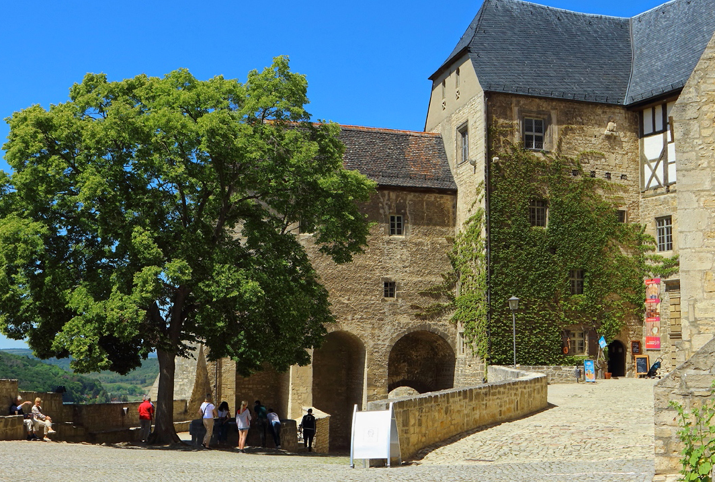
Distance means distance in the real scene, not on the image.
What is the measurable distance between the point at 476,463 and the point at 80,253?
1099 cm

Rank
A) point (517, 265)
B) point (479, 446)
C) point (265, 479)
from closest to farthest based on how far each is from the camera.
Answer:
point (265, 479)
point (479, 446)
point (517, 265)

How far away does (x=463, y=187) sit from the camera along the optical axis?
32.1 meters

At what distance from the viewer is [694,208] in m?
14.0

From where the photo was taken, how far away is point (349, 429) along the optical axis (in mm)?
33547

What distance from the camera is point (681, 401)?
10.3 metres

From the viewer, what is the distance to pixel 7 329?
20.1 m

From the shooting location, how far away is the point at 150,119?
1910 centimetres

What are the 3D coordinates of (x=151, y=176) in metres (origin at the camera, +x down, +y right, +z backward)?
(-1.49, -4.76, -19.73)

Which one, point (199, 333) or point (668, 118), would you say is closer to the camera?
point (199, 333)

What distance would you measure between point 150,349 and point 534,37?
65.9ft

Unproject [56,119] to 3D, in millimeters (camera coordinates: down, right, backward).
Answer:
(-2765, -6853, -19352)

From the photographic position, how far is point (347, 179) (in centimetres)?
2112

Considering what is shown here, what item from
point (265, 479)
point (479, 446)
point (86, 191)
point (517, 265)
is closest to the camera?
point (265, 479)

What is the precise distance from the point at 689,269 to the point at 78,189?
13.3 m

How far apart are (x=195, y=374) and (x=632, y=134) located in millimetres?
18175

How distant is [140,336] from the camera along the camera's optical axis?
20324 mm

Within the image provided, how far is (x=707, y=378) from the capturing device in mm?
10092

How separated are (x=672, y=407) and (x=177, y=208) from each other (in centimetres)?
1337

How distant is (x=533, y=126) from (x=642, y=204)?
5.01 meters

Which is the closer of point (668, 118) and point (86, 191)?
point (86, 191)

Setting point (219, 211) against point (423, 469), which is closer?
point (423, 469)

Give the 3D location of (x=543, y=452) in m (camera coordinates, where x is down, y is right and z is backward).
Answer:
(3.51, 3.09, -14.30)
